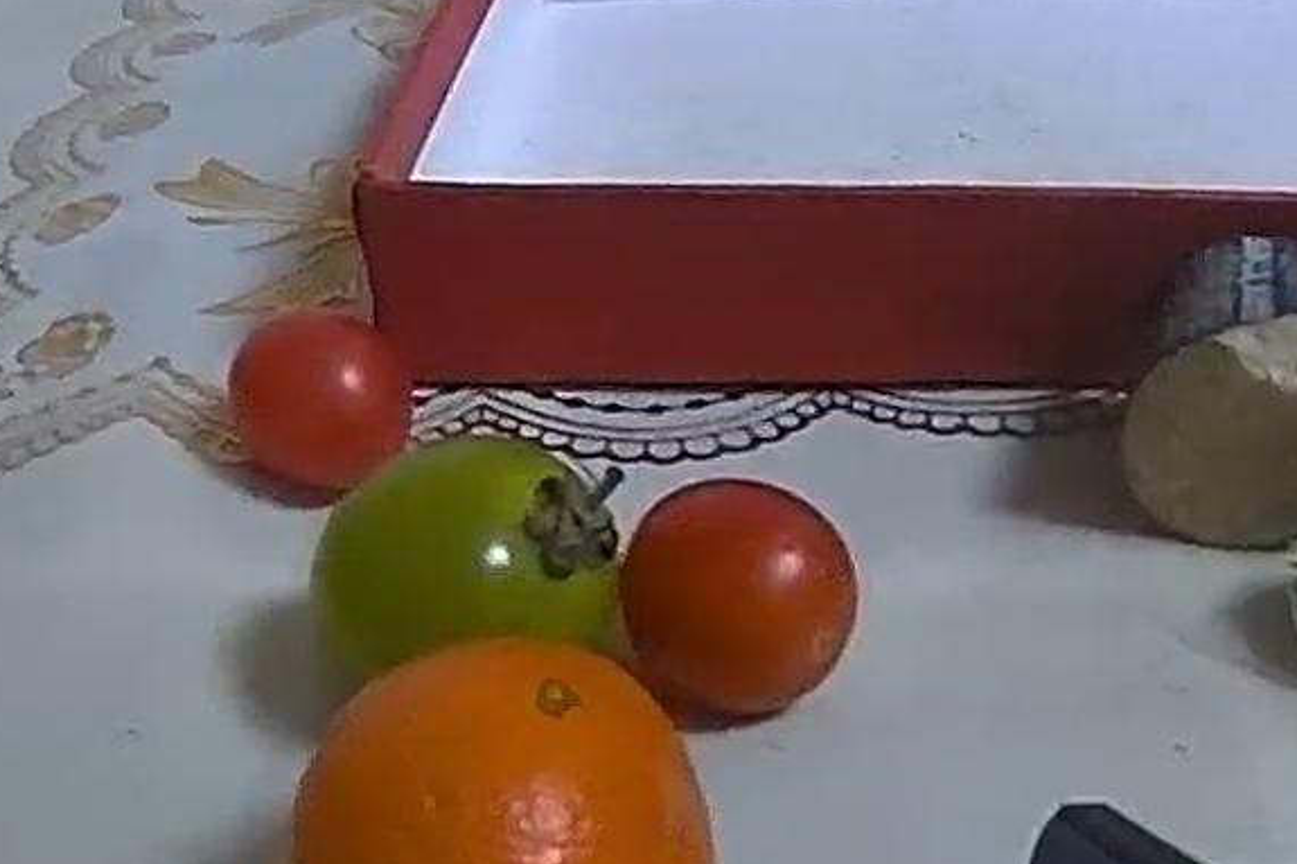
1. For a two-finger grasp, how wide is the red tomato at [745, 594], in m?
0.027
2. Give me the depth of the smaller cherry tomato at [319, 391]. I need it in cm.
23.7
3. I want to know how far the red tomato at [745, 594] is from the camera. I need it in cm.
18.5
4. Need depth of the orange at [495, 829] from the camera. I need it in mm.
131
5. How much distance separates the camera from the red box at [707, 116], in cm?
34.4
